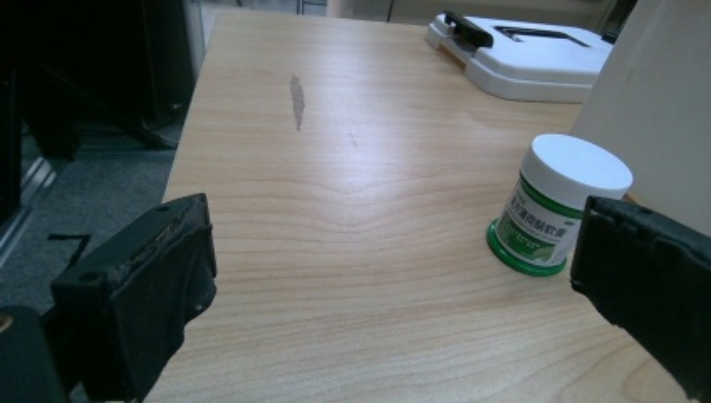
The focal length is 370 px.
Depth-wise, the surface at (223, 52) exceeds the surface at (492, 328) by 18.0 cm.
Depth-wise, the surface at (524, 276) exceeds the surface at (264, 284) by 2.4 cm.
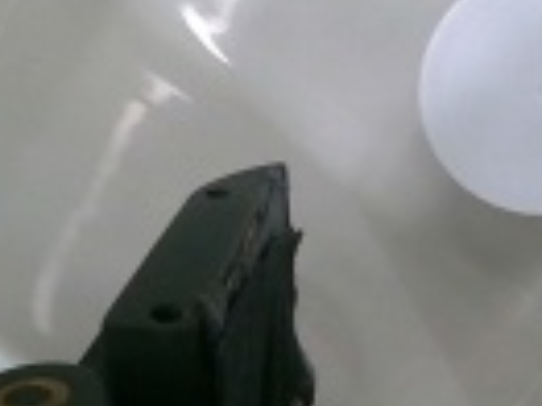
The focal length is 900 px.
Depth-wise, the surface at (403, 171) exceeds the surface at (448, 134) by 5.4 cm.
